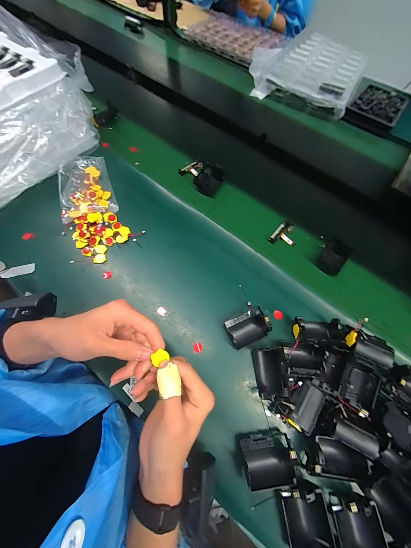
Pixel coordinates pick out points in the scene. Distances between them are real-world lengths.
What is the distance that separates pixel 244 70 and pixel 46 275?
955 millimetres

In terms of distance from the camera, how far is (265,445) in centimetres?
29.8

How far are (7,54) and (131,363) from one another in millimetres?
657

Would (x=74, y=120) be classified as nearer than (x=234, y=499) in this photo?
No

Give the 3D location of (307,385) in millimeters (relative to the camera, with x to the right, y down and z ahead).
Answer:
(155, 170, 307)

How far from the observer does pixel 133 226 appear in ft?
1.498

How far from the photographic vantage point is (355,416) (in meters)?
0.308

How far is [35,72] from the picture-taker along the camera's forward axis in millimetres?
379

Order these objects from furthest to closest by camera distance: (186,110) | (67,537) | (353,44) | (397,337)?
1. (353,44)
2. (186,110)
3. (397,337)
4. (67,537)

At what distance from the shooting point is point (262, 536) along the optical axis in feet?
0.886

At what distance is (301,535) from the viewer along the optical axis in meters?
0.266

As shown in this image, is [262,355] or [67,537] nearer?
[67,537]

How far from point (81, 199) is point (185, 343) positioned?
0.389 metres

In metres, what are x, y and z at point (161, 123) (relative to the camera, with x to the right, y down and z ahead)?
(-0.157, -0.534, 0.714)

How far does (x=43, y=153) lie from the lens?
460 mm

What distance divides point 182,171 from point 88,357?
1.535ft

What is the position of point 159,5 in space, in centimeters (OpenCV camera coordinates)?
(-21.3, -123.2, 92.7)

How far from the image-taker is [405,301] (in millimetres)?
417

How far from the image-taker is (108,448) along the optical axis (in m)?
0.238

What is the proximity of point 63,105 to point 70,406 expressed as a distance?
1.895ft

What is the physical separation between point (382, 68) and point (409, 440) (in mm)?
2115

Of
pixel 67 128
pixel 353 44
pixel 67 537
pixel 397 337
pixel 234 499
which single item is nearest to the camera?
pixel 67 537
